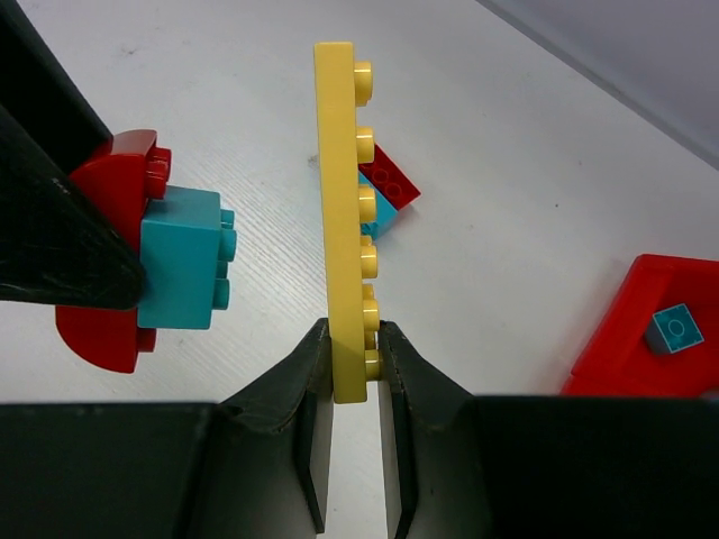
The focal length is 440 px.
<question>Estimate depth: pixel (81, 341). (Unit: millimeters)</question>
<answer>113 millimeters</answer>
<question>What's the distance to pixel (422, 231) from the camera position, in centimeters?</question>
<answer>36.3 centimeters</answer>
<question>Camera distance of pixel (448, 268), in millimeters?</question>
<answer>355 millimeters</answer>
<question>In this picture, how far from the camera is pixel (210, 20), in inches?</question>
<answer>15.9 inches</answer>
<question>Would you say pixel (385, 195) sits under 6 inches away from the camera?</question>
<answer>no</answer>
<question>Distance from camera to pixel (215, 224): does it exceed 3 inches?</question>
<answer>yes</answer>
